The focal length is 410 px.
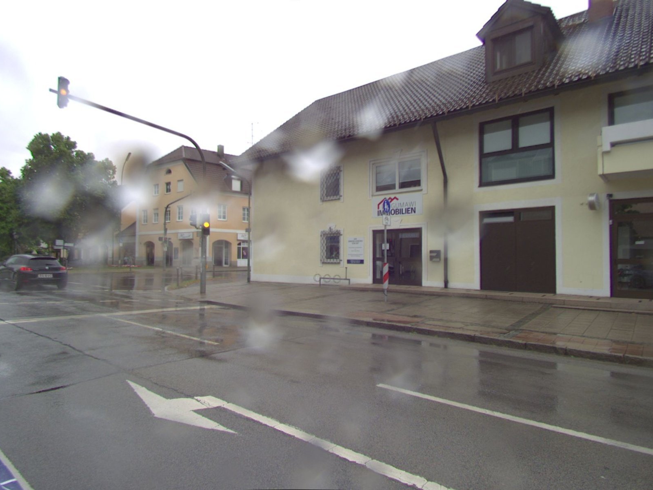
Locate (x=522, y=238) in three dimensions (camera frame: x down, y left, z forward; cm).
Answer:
(-21, -611, 1325)

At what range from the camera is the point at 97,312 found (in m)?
10.4

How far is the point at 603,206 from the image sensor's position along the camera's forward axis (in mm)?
11904

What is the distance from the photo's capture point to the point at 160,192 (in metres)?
45.0

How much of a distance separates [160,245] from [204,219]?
25.8 ft

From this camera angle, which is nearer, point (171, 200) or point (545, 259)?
point (545, 259)

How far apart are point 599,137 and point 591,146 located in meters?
0.28

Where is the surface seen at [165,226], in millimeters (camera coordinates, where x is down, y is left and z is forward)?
(-1697, 15031, 36886)

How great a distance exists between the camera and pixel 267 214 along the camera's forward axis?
67.3 feet

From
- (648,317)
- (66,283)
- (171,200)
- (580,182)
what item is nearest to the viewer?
(648,317)

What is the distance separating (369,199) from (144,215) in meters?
38.5

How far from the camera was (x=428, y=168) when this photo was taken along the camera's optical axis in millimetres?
15181

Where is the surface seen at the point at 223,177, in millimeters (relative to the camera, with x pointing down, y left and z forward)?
(-7342, 11518, 44500)

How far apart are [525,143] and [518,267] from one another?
3848mm

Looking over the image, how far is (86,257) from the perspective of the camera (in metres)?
58.7

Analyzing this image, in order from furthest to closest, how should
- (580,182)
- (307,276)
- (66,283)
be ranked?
(307,276), (66,283), (580,182)

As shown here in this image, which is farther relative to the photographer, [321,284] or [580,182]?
[321,284]

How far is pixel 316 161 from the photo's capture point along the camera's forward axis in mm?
18572

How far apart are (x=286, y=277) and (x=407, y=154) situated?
7938 millimetres

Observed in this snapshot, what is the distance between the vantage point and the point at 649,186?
11314 mm

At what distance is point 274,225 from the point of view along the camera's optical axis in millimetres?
20187

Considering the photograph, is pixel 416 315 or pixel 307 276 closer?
pixel 416 315

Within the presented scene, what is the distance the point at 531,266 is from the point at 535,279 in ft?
1.35
